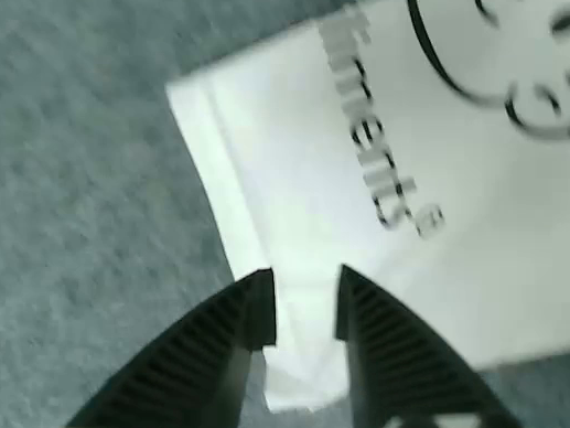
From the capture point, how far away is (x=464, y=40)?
0.624 feet

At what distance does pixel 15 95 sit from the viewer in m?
0.23

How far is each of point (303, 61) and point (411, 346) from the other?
0.14 meters

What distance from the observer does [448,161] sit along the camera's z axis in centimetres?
19.8

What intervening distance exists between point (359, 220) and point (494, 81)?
7.6cm

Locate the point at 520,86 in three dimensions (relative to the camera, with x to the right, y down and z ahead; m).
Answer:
(0.091, -0.049, 0.189)

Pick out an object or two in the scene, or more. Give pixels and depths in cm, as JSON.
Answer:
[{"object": "white shirt", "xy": [482, 209], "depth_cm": 19.8}]

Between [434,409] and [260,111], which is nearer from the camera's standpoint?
[434,409]

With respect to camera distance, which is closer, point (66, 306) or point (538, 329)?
point (538, 329)

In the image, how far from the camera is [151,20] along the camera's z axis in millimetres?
214

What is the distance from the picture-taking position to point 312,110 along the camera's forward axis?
206mm

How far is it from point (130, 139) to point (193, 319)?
133mm

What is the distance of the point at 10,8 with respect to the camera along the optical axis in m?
0.23

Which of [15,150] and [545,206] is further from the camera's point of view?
[15,150]

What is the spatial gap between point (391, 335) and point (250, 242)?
0.395ft

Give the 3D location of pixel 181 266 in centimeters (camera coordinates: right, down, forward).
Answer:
(-4.6, 2.3, 22.5)

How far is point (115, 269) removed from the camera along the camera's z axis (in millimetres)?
231

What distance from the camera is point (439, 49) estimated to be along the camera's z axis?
193 millimetres
